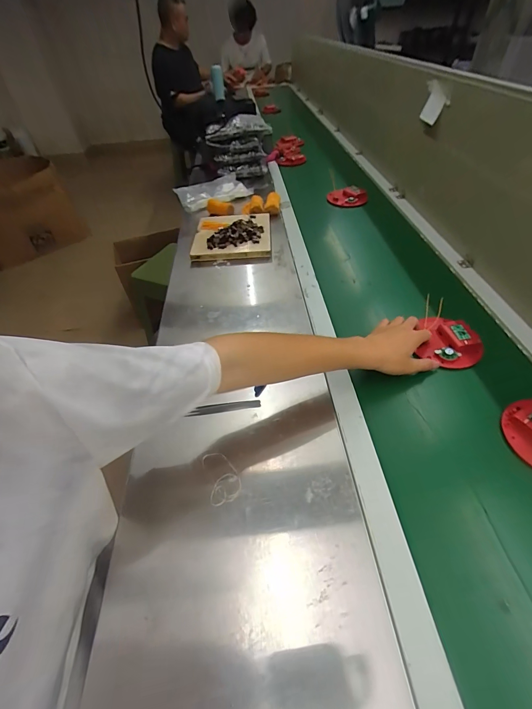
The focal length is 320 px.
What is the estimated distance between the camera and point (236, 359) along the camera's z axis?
0.388 meters

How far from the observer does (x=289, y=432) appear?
577 millimetres

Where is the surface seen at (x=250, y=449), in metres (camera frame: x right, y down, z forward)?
(-0.028, 0.171, 0.580)

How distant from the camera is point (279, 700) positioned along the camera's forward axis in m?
0.571

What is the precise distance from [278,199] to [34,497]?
0.922 m

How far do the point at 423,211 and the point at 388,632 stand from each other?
104.6cm

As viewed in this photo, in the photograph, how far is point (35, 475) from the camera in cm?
23.0

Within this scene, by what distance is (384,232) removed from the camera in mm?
967

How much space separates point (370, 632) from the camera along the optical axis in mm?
627

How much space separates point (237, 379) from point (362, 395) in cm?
27.1

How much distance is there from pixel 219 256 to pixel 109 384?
0.587 metres

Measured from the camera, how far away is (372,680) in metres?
0.586

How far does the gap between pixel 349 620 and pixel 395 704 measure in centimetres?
12.7

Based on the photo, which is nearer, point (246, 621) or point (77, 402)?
point (77, 402)

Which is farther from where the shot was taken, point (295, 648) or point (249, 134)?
point (249, 134)

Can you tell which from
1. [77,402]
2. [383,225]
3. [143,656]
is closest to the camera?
[77,402]

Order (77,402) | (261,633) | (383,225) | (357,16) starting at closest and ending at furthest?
(77,402), (261,633), (383,225), (357,16)

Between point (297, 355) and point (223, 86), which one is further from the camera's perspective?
point (223, 86)

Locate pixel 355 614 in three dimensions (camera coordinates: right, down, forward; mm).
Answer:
(179, 519, 643)

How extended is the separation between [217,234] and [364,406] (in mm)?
548

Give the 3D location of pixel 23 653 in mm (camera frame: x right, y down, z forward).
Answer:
(-186, 229, 246)

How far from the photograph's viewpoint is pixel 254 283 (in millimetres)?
734

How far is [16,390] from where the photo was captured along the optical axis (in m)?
0.211
